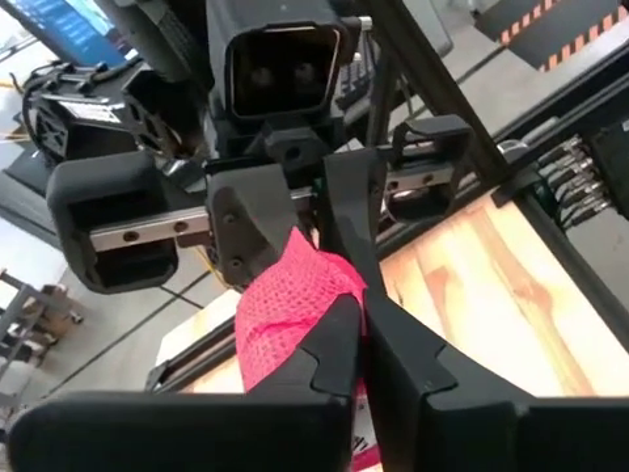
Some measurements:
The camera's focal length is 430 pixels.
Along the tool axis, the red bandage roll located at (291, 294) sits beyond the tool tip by 13 millimetres.
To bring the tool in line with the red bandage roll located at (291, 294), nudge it left.
